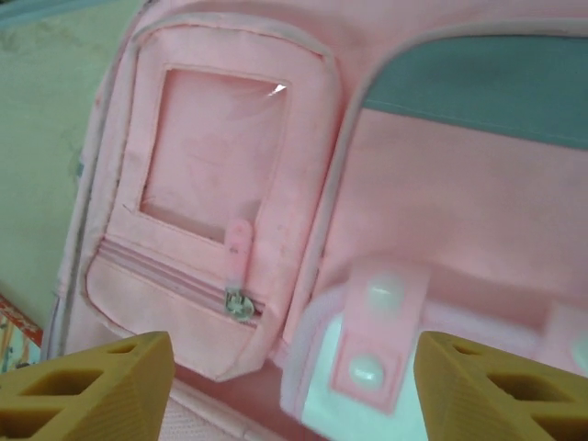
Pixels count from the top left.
- Say how far the spot at (38,306) is from the spot at (66,25). (Unit: cm)
= 25.4
- Between the spot at (66,25) and the spot at (190,232), what's closest to the camera?
= spot at (190,232)
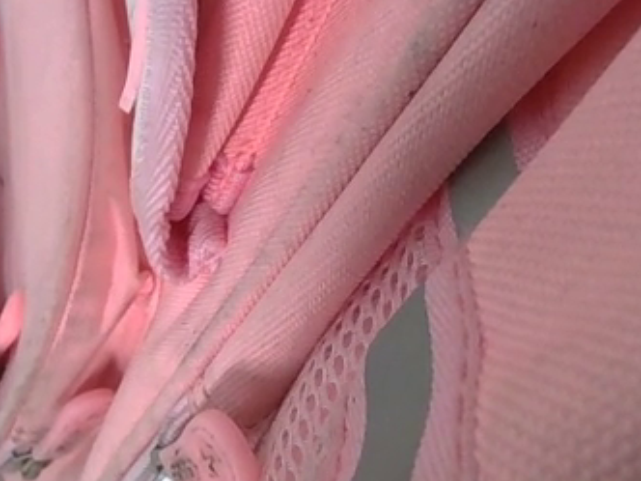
- Say how far the spot at (221,379) is from the spot at (190,182). (Unit: cm)
= 4.1
- Between the spot at (221,379) and the spot at (547,265), what's closest to the camera?
= spot at (547,265)
